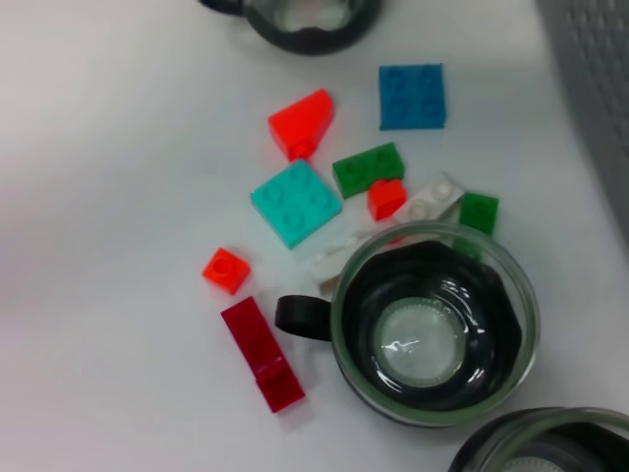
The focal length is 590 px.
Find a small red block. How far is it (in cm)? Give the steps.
Position in the image: (298, 127)
Edge pixels: (277, 143), (333, 112)
Apparent span = sqrt((333 - 277)**2 + (143 - 112)**2) = 64 px
Actual span ~ 3.1 cm
Distance = focal length * actual span / apparent span = 590 * 3.1 / 64 = 28.6 cm
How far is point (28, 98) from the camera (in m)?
0.30
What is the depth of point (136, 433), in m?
0.24
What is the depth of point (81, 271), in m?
0.27
